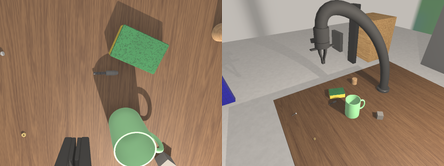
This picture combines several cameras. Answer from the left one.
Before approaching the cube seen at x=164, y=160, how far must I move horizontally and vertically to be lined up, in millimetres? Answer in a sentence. For a straight-on approach to the cube seen at x=164, y=160, shift the end effector 201 millimetres to the right and 252 millimetres down.
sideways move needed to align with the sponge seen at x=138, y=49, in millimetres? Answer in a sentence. Laterally, the sponge seen at x=138, y=49 lies away from the gripper tips by 108 millimetres to the right.
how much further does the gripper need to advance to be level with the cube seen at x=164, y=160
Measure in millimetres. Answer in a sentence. The along-axis distance from the fingertips to the cube seen at x=164, y=160 works out to 272 millimetres.
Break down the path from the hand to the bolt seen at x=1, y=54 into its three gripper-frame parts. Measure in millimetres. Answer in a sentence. Seen from the gripper's frame, the fingertips reach the bolt seen at x=1, y=54 by moving 195 millimetres to the left, 28 millimetres up and 293 millimetres forward.
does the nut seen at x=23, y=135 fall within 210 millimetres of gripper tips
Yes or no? No
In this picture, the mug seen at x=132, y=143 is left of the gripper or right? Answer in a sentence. Horizontally, the mug seen at x=132, y=143 is offset from the gripper to the right.
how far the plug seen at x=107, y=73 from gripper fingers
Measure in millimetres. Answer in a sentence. The straight-line distance between the gripper tips and the plug seen at x=107, y=73 is 294 millimetres.
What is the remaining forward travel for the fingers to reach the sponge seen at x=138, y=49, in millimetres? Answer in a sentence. Depth-wise, along the approach, the sponge seen at x=138, y=49 lies in front of the fingers by 265 millimetres.
